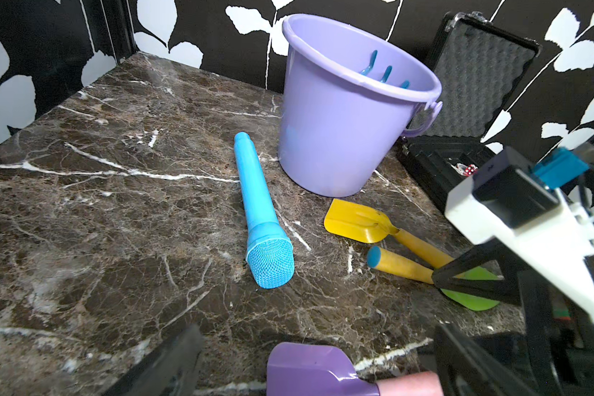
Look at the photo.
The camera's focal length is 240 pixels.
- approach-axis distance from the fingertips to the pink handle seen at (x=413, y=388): 5.8 centimeters.
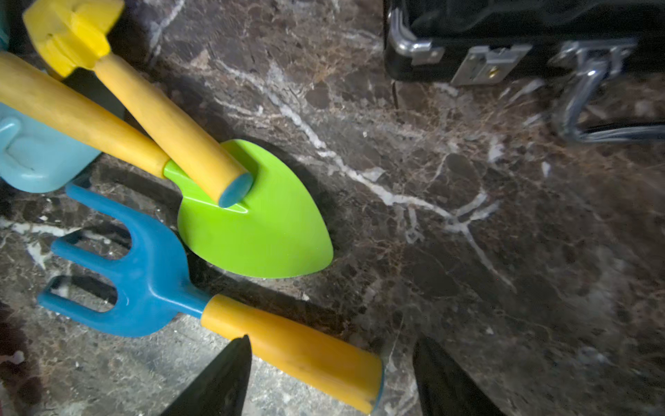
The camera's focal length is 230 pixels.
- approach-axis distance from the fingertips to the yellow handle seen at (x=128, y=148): 7.6 centimeters.
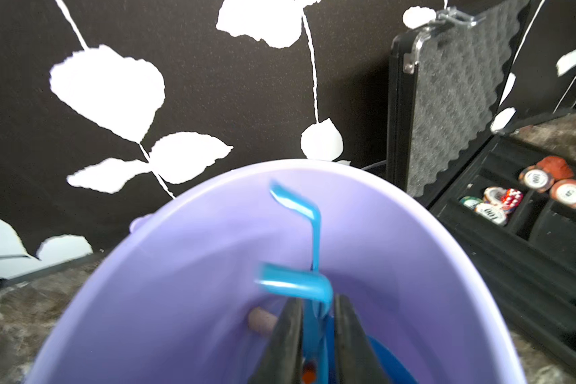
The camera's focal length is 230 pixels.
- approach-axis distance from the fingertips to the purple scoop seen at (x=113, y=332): 1.2 centimeters.
